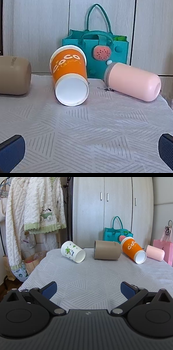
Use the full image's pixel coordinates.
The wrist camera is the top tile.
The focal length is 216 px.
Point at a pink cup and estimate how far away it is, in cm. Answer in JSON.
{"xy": [134, 82], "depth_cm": 43.1}
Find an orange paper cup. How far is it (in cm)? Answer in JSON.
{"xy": [70, 75], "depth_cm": 37.1}
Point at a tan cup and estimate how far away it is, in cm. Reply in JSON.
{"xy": [3, 75], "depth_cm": 37.7}
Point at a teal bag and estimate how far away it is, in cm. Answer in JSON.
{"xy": [97, 49], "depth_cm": 92.1}
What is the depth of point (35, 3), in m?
1.019
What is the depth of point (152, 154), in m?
0.270
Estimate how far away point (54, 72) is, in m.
0.424
